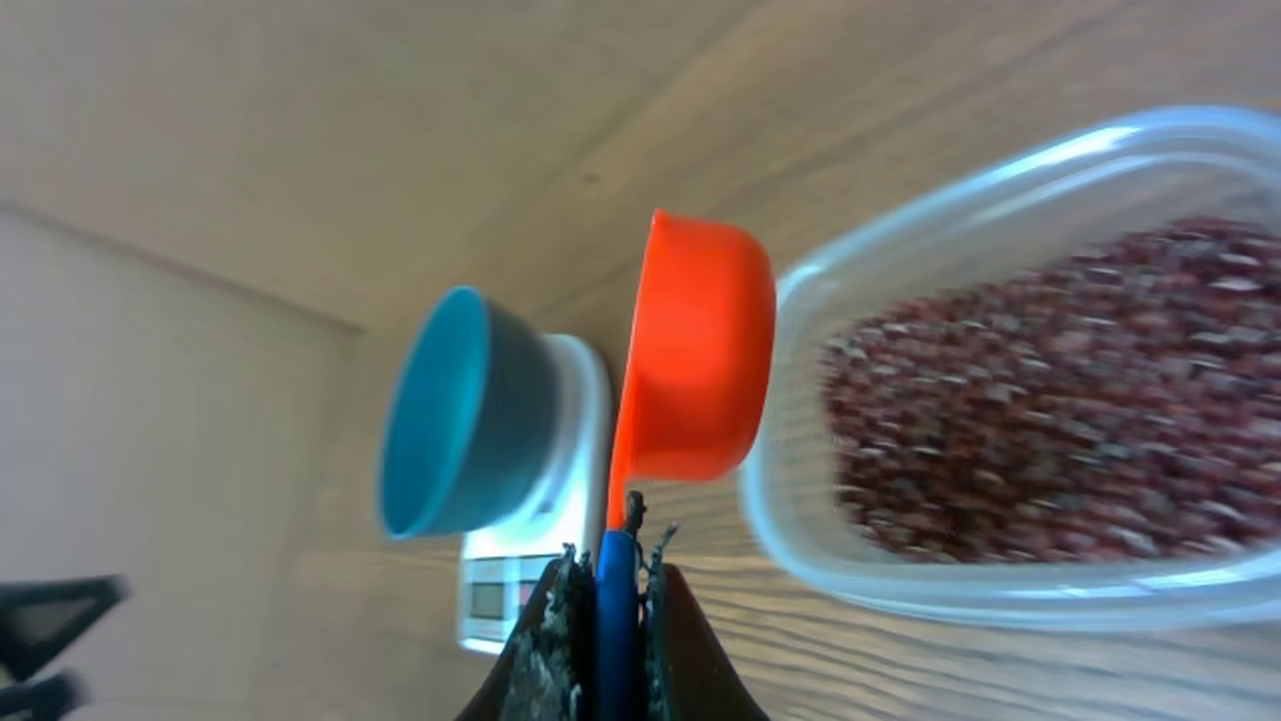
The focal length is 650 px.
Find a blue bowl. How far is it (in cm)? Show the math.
Location: (447, 491)
Opposite edges: (437, 534), (506, 312)
Apparent size = √((506 - 437)² + (534 - 312)²) = 232 px
True size ≈ 13.7 cm
Depth = focal length × true size / apparent size = 650 × 13.7 / 232 = 38.4 cm
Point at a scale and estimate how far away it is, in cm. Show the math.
Location: (513, 547)
Opposite edges: (488, 652), (601, 365)
Apparent size = √((601 - 488)² + (652 - 365)²) = 308 px
True size ≈ 21.2 cm
Depth = focal length × true size / apparent size = 650 × 21.2 / 308 = 44.7 cm
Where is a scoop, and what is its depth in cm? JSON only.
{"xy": [695, 379], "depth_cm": 12.3}
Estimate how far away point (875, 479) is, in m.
0.226
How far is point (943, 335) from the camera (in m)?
0.221
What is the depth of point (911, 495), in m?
0.217
